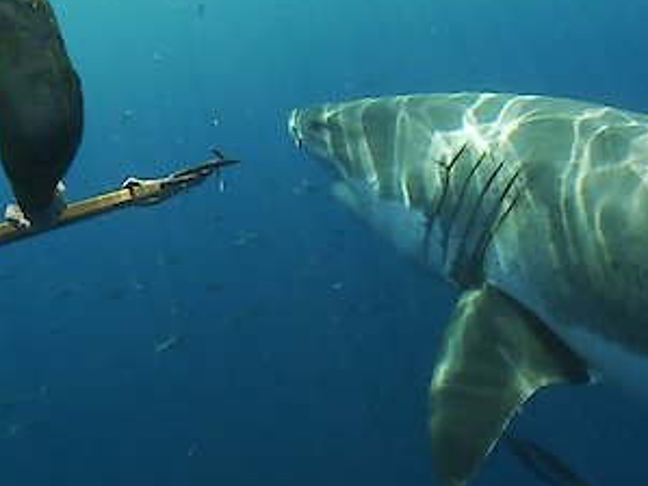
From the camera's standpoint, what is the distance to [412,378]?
13177 millimetres

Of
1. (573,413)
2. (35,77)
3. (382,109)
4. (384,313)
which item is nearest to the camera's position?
(35,77)

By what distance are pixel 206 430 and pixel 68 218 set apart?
485 inches

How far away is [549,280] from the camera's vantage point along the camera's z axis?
455 cm

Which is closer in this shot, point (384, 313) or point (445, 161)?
point (445, 161)

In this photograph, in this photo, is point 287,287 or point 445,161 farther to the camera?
point 287,287

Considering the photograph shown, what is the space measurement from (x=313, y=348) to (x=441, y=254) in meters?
10.5

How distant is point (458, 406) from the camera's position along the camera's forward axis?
157 inches

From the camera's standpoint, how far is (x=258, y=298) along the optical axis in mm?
18123

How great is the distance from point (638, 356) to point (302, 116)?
270 cm

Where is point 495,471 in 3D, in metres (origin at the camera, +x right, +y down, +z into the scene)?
(2.19, 2.93, 12.01)

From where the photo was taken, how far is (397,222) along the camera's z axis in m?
5.38

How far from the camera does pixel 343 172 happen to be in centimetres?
573

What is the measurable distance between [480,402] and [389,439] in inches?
361

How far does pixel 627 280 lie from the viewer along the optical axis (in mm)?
4388

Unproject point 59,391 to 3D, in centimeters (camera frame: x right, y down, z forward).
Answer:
(-530, 297, 1831)

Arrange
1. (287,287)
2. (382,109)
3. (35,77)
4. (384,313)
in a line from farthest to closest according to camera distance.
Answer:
1. (287,287)
2. (384,313)
3. (382,109)
4. (35,77)

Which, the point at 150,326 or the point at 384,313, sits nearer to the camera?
the point at 384,313

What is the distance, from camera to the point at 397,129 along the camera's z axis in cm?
556

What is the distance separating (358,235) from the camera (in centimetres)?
1704

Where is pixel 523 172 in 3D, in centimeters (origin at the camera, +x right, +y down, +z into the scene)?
(105, -37, 486)

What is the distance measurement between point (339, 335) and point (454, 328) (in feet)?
36.1

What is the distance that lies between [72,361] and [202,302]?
3638mm
